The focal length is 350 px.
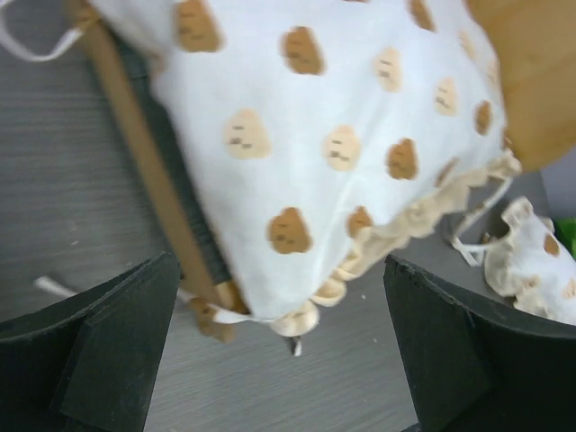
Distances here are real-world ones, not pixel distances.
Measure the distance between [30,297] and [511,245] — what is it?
2.246ft

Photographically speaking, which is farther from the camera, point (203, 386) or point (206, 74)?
point (203, 386)

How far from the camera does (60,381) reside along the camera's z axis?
71 millimetres

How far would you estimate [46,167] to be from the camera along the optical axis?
0.356 meters

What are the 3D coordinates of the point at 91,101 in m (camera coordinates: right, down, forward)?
(-0.217, -0.128, 0.385)

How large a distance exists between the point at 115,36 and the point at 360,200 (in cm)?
25.6

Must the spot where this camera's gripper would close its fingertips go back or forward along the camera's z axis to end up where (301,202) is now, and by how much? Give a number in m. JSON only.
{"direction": "forward", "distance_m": 0.137}

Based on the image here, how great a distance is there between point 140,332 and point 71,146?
1.102 ft

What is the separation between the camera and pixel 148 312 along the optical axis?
0.116m

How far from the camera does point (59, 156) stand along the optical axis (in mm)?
363

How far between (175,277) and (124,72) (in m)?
0.232

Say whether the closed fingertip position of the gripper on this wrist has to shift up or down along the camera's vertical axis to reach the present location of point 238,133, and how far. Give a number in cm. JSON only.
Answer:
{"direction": "up", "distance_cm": 8.2}

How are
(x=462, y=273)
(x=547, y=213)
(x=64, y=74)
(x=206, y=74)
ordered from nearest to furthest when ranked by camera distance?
(x=206, y=74) → (x=64, y=74) → (x=462, y=273) → (x=547, y=213)

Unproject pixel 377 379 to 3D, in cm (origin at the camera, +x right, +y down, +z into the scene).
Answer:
(12.2, 22.2, 48.2)

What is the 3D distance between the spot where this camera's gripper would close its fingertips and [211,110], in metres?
0.161

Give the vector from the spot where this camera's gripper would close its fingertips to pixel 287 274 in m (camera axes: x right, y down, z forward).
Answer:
(0.002, 0.028, 0.146)

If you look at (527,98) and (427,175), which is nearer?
(427,175)

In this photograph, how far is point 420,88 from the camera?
33.2cm

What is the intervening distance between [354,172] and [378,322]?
27.8 centimetres

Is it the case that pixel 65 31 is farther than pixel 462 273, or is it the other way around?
pixel 462 273

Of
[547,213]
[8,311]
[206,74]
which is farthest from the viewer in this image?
[547,213]

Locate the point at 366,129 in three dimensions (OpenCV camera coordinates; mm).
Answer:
(67, -77, 305)

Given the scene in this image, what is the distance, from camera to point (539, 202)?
0.719 m

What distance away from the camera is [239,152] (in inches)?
10.65

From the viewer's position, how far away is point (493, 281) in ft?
1.954

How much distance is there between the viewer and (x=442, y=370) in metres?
0.095

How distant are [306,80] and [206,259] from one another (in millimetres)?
169
